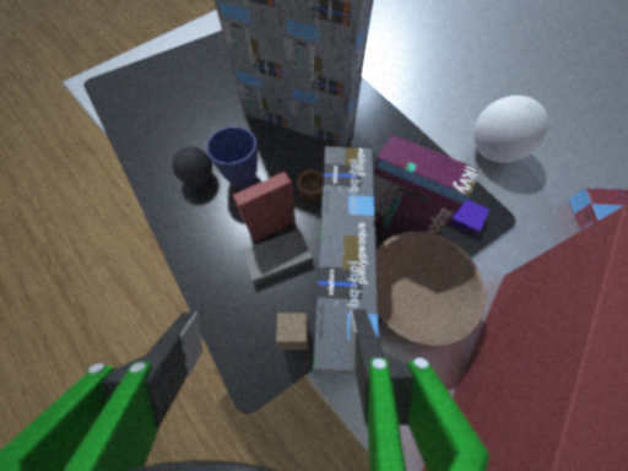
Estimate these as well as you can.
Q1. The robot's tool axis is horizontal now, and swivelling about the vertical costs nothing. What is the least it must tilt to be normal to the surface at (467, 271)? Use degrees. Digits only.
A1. 25

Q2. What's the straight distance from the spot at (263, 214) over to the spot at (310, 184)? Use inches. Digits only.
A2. 3.2

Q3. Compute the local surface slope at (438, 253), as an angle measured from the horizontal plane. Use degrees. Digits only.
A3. 61

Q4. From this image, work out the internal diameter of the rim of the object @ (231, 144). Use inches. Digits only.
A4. 1.7

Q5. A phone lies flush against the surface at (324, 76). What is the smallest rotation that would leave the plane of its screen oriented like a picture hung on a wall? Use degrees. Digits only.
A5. 0

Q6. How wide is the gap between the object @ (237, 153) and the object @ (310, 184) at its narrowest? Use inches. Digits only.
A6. 1.7

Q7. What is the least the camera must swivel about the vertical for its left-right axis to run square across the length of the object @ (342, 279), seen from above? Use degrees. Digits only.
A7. 4

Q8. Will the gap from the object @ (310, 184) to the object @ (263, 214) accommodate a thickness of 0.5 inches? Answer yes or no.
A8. Yes

